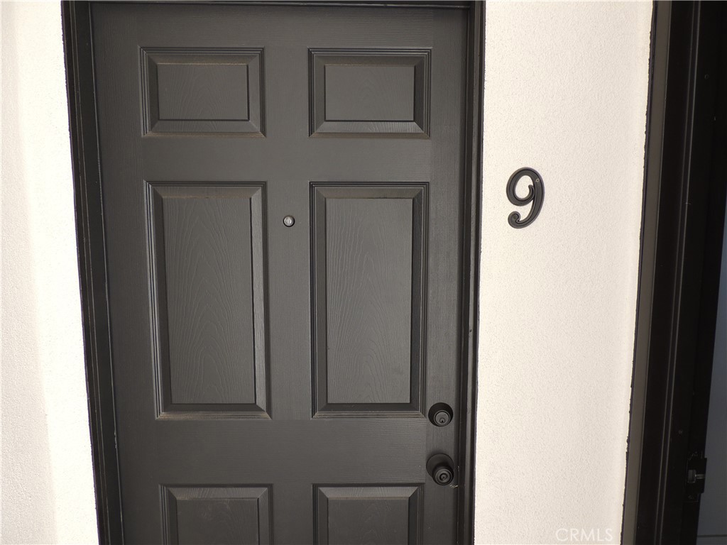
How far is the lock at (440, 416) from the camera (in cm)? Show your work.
Edge pixels: (427, 414), (453, 414)
Actual size ≈ 6.6 cm
Size in the image = 453 - 427 = 26 px
Focal length ≈ 500 px
Depth = focal length * actual size / size in the image = 500 * 6.6 / 26 = 126.9 cm
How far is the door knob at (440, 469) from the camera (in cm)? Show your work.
Edge pixels: (441, 453), (441, 485)
Actual size ≈ 8.3 cm
Size in the image = 485 - 453 = 32 px
Depth = focal length * actual size / size in the image = 500 * 8.3 / 32 = 129.7 cm
